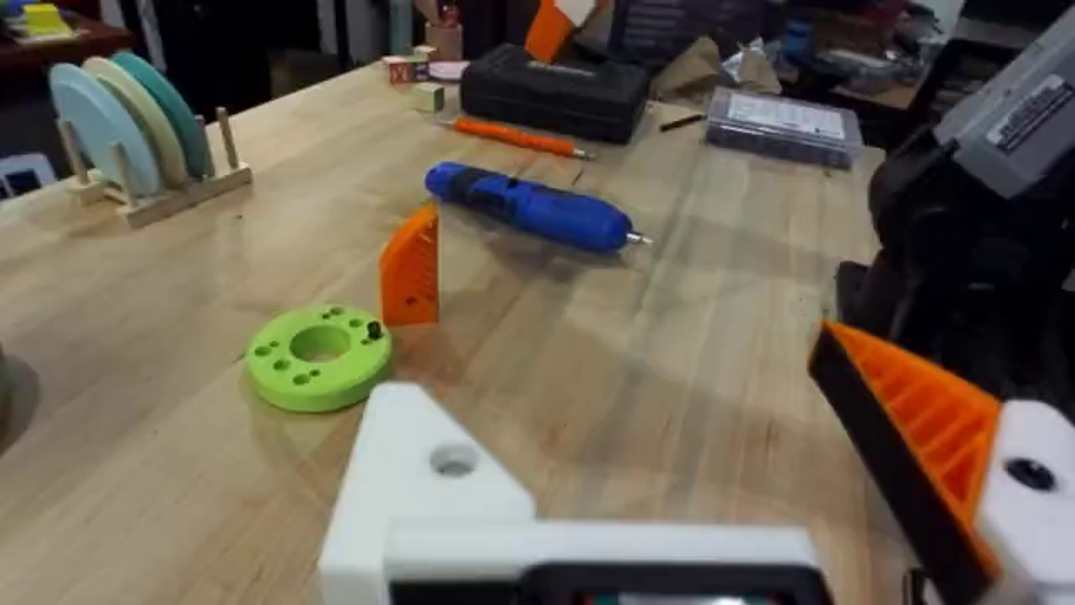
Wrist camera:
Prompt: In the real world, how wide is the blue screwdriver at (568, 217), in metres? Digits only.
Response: 0.043

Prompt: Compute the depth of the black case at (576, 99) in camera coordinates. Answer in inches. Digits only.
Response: 30.2

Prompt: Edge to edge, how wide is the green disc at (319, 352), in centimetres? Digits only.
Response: 8.9

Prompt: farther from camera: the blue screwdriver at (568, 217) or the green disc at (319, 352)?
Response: blue screwdriver

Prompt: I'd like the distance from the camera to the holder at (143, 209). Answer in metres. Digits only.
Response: 0.525

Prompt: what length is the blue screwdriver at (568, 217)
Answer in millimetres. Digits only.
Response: 225

